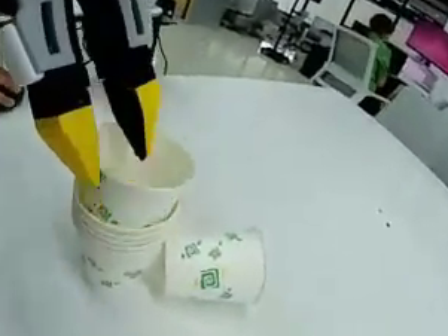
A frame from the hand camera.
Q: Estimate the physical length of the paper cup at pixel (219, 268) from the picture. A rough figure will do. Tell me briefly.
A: The longest visible dimension of the paper cup at pixel (219, 268) is 81 millimeters.
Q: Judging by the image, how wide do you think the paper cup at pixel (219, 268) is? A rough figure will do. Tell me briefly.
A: Width-wise, the paper cup at pixel (219, 268) comes in at 56 millimeters.
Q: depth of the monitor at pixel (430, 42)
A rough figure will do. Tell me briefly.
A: The camera sees the monitor at pixel (430, 42) at a depth of 1834 millimeters.
